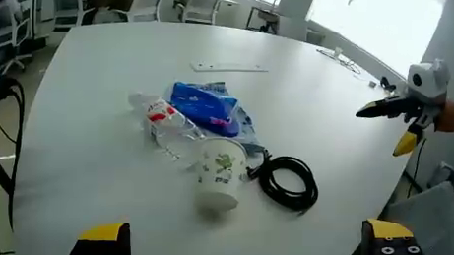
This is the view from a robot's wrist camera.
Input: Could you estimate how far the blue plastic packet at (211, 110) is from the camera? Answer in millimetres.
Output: 384 mm
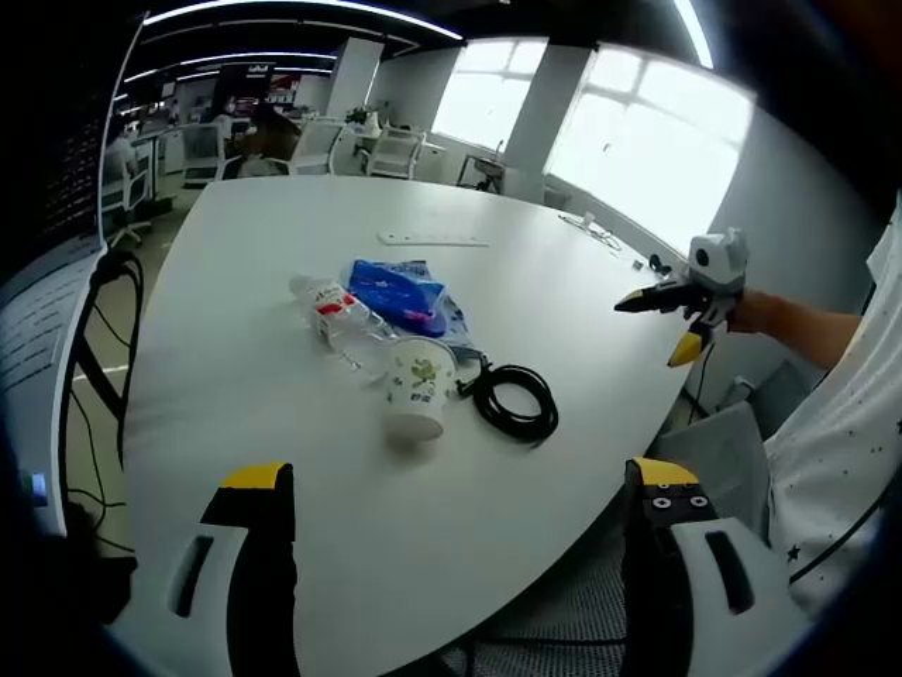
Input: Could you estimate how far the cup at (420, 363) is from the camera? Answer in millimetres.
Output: 264 mm
